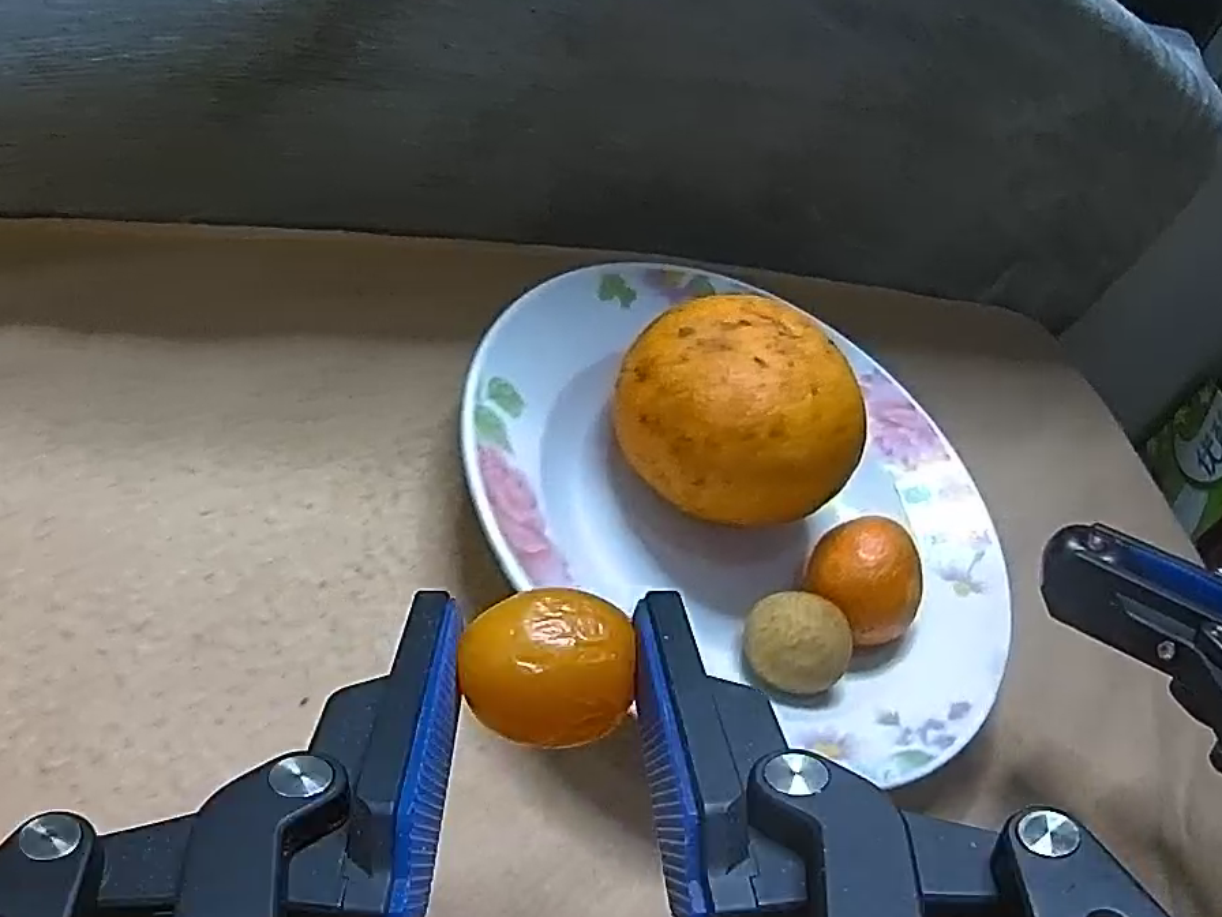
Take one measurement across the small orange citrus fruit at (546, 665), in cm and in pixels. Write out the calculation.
True span: about 2.2 cm
Endpoints: (546, 588), (546, 748)
Span in pixels = 748 - 588 = 160 px
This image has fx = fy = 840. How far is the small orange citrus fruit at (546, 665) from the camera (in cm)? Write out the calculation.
Distance = focal length * true span / span in pixels = 840 * 2.2 / 160 = 11.6 cm
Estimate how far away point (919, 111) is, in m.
0.281
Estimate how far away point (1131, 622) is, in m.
0.161
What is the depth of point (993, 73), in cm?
27.5
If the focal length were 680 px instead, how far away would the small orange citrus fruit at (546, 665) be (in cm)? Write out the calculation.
Distance = focal length * true span / span in pixels = 680 * 2.2 / 160 = 9.4 cm
